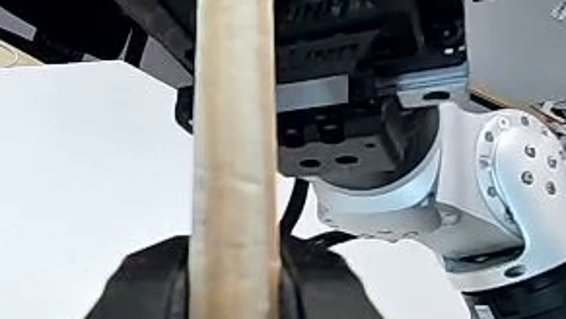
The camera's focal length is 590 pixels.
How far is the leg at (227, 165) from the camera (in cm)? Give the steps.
Physical size ≈ 1.1 cm
Edges: (195, 165), (275, 165)
Size in pixels = 275 - 195 = 80 px
Depth = focal length · physical size / size in pixels = 590 · 1.1 / 80 = 8.1 cm
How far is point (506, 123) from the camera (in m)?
0.25
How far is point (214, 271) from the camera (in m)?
0.07
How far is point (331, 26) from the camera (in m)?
0.17
